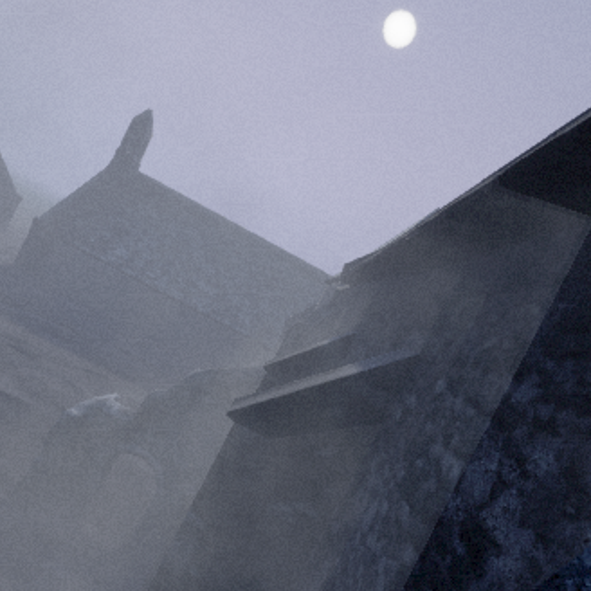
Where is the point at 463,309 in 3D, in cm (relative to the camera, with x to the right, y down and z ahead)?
(122, 12, 422)

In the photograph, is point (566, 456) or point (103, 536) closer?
point (566, 456)

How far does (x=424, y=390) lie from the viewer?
4.07 m

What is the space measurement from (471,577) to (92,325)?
30.8 m

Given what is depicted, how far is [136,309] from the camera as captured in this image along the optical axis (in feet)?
119

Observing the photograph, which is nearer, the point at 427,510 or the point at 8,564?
the point at 427,510

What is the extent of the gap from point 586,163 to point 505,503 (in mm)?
1365

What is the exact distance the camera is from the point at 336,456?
468 centimetres

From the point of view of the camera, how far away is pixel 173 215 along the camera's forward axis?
4099 centimetres

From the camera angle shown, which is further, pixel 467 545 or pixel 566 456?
pixel 467 545

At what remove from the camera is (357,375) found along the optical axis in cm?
469

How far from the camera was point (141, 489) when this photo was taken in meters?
14.0

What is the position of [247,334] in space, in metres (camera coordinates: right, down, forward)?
(-3.00, 2.62, 36.08)

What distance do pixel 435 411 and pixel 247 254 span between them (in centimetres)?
3795

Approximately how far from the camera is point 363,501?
4019 mm

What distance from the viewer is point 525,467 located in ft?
7.31

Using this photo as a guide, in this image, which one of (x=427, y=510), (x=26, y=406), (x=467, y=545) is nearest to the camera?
(x=467, y=545)

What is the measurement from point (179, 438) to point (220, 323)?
23.7m

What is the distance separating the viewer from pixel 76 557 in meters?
9.87

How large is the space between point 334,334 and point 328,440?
766 cm

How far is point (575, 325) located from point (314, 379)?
9.38 ft

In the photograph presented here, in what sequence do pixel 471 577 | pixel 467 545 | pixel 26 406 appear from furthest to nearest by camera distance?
pixel 26 406 > pixel 467 545 > pixel 471 577

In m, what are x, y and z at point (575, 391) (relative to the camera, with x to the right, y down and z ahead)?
(1.09, 0.38, 2.20)
